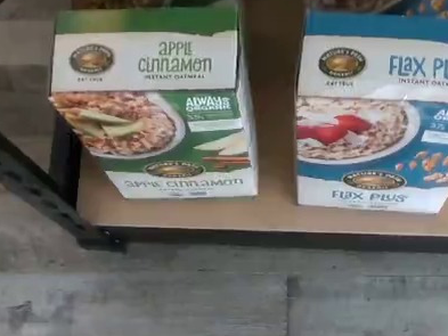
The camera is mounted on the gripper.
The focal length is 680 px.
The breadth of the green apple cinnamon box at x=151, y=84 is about 5.1 inches.
